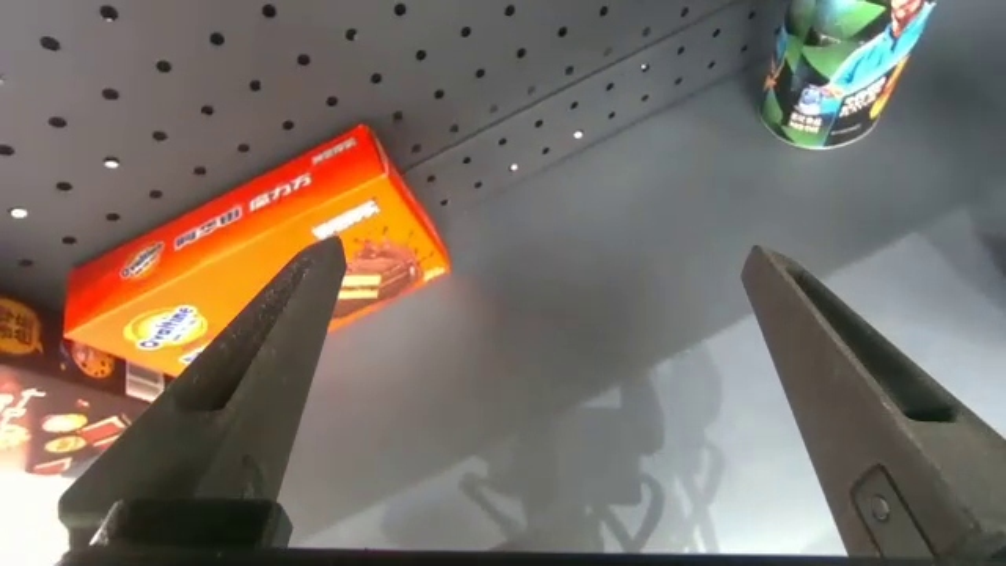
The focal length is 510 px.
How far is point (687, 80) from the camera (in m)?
0.337
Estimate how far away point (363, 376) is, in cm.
30.9
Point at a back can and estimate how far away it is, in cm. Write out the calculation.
Location: (833, 71)
Edges: (777, 32), (894, 86)
Size in the image = √((894 - 777)² + (86 - 32)²) = 129 px
Real size ≈ 6.9 cm
Distance from the camera = focal length · real size / size in the image = 510 · 6.9 / 129 = 27.3 cm
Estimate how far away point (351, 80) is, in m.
0.248
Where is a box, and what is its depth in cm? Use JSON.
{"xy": [268, 236], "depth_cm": 24.4}
